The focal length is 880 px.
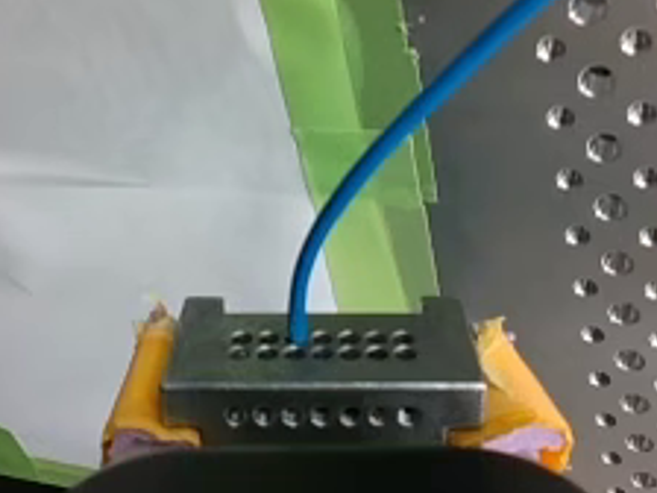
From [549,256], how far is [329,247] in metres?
0.07

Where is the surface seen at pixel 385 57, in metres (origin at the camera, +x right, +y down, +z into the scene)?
(0.016, -0.052, 0.243)

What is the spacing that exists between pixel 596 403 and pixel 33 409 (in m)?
0.31

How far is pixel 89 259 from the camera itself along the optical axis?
373mm

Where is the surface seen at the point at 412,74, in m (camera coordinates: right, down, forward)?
(0.023, -0.047, 0.243)

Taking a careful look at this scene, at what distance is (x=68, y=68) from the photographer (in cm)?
30.2

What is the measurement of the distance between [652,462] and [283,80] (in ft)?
0.60

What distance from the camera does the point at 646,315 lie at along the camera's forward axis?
268 millimetres

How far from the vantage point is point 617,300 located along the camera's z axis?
269mm

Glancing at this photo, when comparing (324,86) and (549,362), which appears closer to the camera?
(324,86)

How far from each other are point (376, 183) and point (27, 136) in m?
0.15

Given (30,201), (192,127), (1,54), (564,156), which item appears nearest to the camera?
(564,156)

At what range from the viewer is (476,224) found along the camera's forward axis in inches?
10.61

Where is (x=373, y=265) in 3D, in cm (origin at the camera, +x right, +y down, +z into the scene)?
(1.5, 0.6, 29.7)

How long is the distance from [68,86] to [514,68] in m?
0.16

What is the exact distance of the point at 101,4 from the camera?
0.899 feet

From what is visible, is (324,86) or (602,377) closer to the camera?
(324,86)

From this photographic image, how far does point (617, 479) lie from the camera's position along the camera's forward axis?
12.68 inches

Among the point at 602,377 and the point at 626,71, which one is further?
the point at 602,377

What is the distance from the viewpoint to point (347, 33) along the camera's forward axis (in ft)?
0.80

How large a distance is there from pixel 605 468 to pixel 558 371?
0.05m

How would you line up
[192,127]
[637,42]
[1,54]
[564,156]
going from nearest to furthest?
[637,42]
[564,156]
[192,127]
[1,54]

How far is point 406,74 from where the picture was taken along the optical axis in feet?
0.80
